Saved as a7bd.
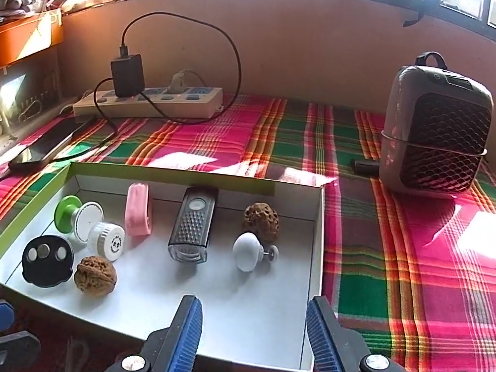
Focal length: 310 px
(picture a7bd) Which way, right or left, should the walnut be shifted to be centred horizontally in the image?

right

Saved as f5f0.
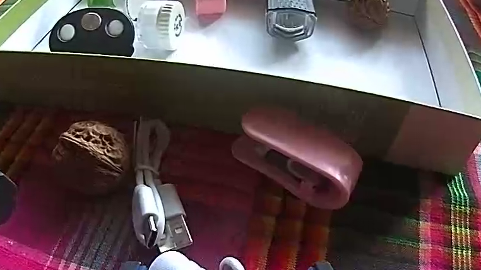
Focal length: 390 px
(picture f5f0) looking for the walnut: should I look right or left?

right

